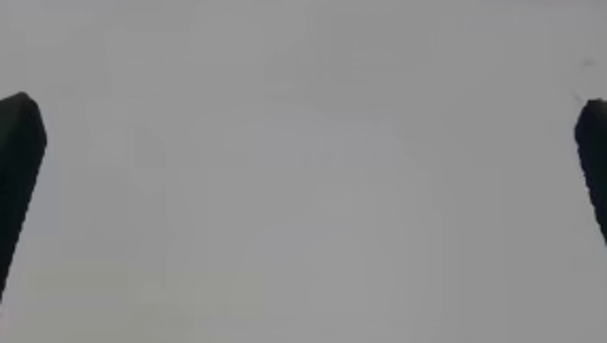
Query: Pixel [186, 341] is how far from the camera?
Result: 24.7cm
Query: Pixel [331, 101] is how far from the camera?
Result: 35.7cm
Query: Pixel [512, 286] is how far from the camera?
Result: 28.6cm
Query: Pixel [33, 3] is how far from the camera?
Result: 38.3cm
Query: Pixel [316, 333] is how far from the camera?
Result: 25.8cm
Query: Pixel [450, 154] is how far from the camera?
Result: 33.9cm
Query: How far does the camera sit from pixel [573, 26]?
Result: 43.9cm
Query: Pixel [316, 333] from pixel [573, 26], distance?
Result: 28.6cm
